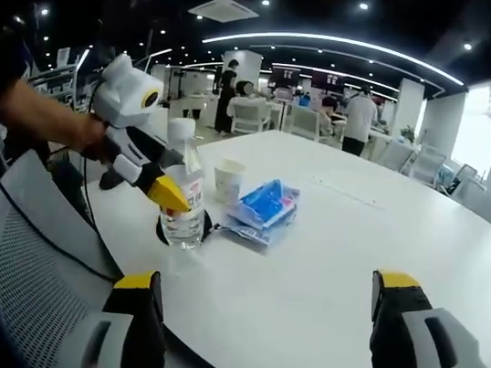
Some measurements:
Does the bottle at 180,162 fail to be nearer the lens than the white cup? no
In a nearest-first ordering of the bottle at 180,162 and the white cup by distance from the camera, would placing the white cup first be wrong or correct? wrong
